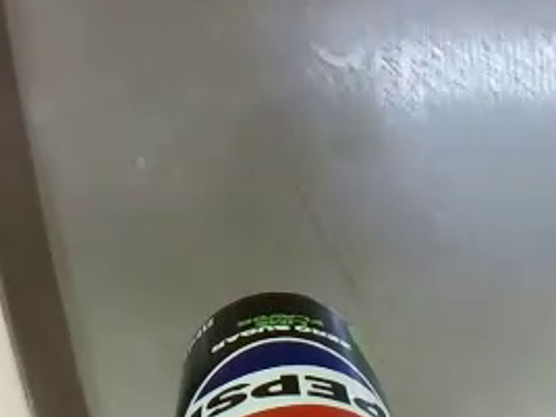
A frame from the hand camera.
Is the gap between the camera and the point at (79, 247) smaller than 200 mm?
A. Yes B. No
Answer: B
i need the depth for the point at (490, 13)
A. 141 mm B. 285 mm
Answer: B
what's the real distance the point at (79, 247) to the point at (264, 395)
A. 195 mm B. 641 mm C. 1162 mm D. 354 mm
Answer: A
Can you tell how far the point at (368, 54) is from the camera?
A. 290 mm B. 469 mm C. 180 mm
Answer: A
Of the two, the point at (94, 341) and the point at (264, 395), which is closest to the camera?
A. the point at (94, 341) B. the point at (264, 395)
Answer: B
